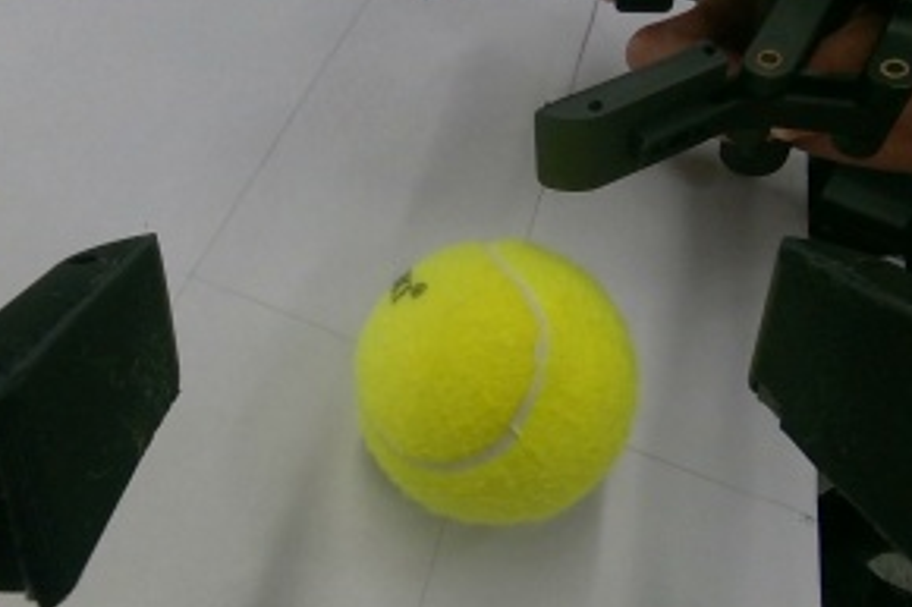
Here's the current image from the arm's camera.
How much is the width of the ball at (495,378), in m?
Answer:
~0.061 m
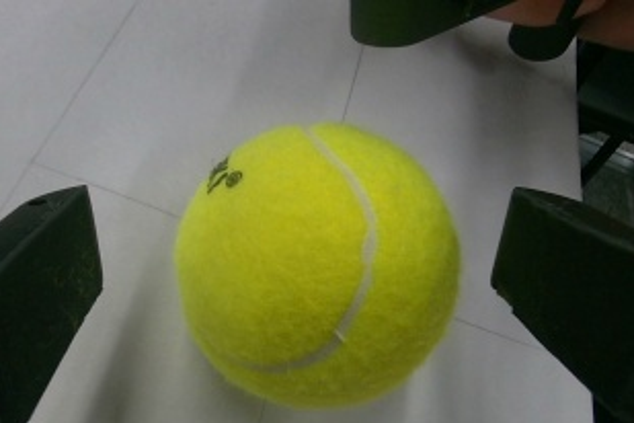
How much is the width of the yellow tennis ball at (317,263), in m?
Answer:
~0.059 m
